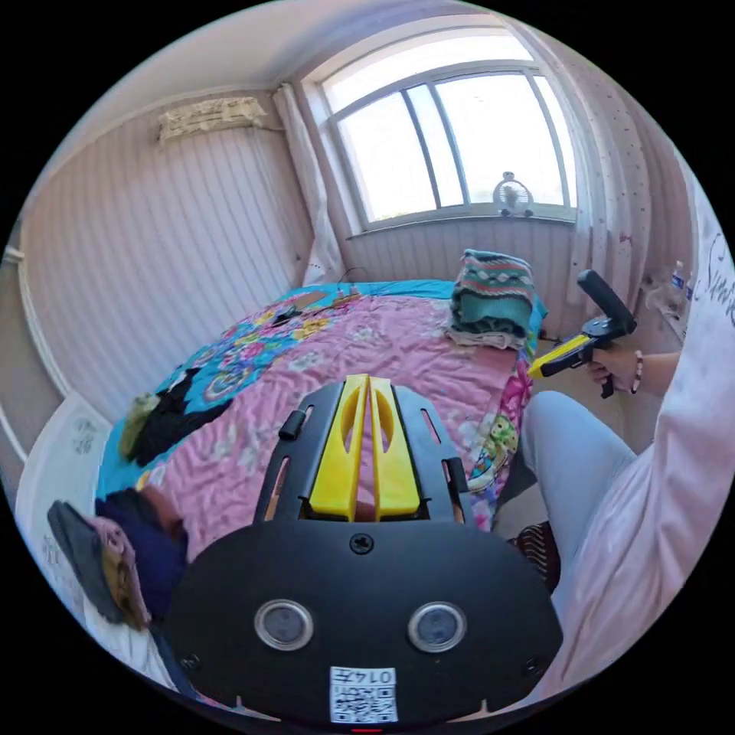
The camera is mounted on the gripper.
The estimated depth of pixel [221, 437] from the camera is 0.599m.
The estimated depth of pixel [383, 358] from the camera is 0.715m.
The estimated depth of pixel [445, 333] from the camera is 0.727m.
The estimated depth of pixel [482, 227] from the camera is 1.188m.
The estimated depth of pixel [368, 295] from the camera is 1.257m.
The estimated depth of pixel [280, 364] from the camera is 0.870m.
